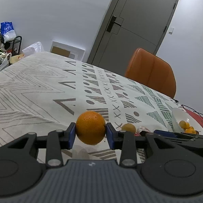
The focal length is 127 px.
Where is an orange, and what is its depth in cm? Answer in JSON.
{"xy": [90, 127], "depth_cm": 13.4}
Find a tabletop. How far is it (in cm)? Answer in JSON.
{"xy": [24, 91], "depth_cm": 22.4}
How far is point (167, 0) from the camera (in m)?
1.21
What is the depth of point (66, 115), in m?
0.22
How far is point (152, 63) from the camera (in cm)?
80.5
